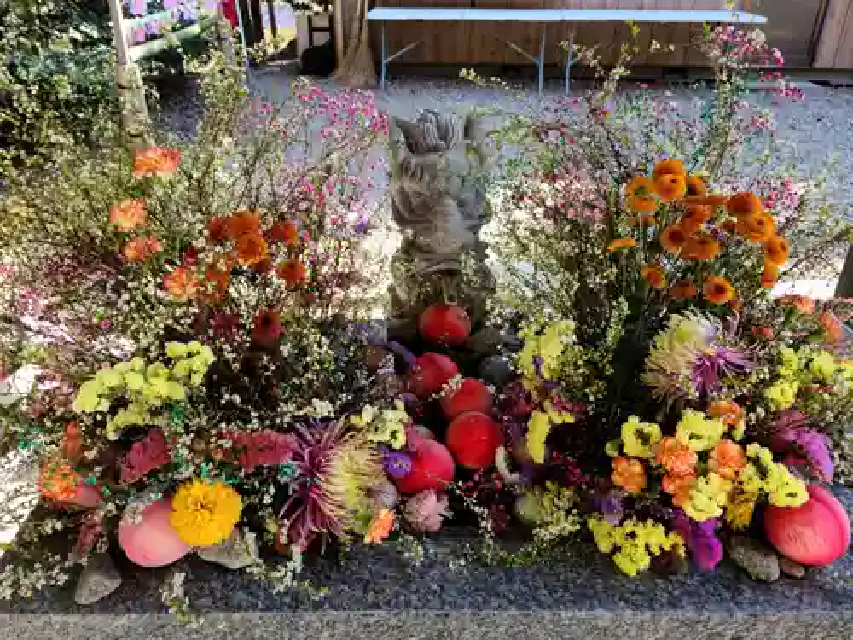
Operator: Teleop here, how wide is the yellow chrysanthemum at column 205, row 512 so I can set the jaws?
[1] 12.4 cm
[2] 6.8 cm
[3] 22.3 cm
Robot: 2
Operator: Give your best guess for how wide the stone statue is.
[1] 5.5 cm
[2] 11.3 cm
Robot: 2
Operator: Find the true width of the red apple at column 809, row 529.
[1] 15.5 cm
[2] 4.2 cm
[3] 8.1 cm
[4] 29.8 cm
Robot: 3
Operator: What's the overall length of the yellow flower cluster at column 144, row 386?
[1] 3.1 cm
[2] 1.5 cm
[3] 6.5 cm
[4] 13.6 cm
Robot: 4
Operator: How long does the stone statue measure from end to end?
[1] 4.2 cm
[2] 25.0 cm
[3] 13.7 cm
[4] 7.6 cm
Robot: 2
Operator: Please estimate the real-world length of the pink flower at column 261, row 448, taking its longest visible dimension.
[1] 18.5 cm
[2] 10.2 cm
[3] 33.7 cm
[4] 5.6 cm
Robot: 4
